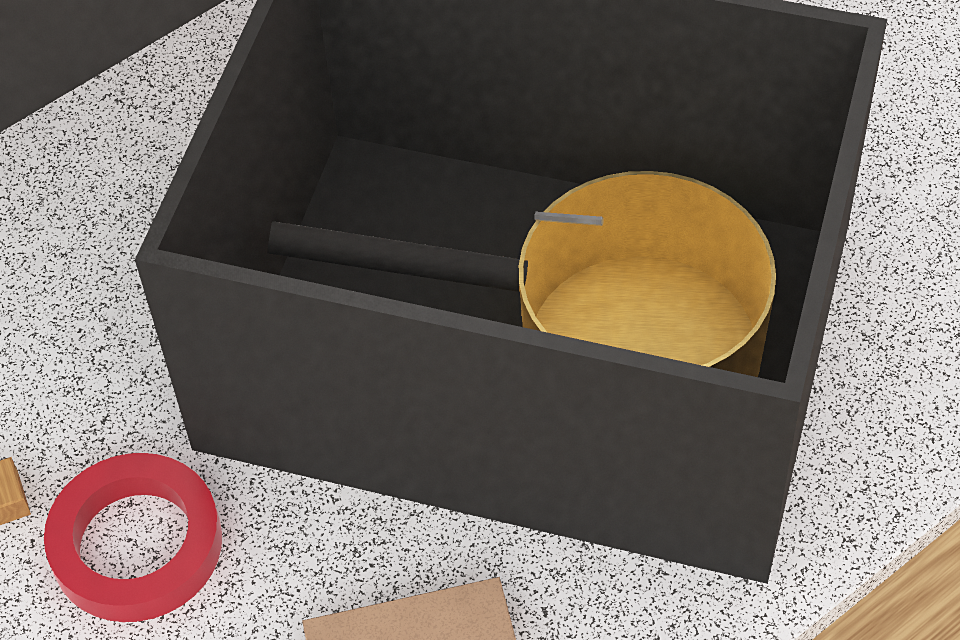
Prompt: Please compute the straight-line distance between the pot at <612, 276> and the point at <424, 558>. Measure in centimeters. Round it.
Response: 26

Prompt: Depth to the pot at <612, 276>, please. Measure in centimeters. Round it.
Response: 143

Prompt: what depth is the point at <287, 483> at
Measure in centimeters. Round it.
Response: 135

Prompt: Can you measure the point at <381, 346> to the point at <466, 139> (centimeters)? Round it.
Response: 33

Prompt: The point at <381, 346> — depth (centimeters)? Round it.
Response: 119

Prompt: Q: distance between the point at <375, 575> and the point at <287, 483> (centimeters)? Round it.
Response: 9

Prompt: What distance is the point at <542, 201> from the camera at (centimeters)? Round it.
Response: 147

